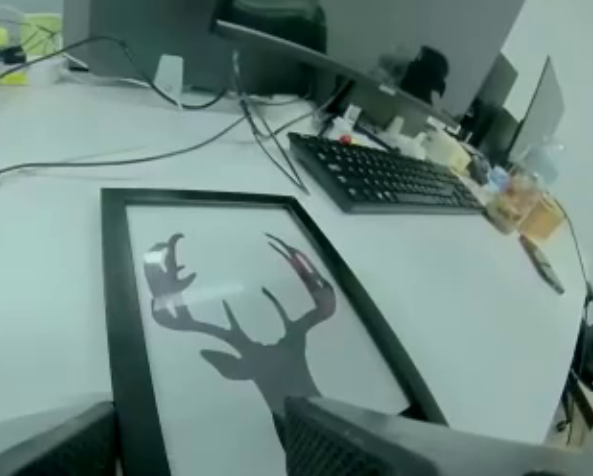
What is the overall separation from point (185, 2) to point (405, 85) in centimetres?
36.7

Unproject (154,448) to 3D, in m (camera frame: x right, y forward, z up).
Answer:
(-0.044, 0.075, -0.073)

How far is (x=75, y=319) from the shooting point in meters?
0.10

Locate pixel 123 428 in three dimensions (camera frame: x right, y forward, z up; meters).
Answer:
(-0.055, 0.074, -0.067)

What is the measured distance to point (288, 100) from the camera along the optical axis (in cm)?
49.0

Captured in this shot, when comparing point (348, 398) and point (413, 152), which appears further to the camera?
point (413, 152)

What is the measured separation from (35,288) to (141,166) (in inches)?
5.59

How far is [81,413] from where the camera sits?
2.18 inches

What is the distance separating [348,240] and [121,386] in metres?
0.20

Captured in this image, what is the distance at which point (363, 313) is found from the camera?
179 millimetres

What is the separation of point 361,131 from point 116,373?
57.3 cm

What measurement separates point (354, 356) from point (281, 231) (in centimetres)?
10.1

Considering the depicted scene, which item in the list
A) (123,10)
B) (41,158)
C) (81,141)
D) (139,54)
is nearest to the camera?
(41,158)

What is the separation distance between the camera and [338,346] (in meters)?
0.15

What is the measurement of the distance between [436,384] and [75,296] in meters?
0.21

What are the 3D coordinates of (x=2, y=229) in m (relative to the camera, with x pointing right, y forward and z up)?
(-0.160, 0.106, 0.009)

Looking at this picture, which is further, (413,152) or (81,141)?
(413,152)

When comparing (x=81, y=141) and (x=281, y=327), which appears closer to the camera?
(x=281, y=327)

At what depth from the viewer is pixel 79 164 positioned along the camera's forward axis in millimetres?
176

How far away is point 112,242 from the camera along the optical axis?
0.13 meters

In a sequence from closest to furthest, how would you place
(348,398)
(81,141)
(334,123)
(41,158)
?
(348,398)
(41,158)
(81,141)
(334,123)

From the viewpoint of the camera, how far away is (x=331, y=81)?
1.523 ft

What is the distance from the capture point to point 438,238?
1.165 ft
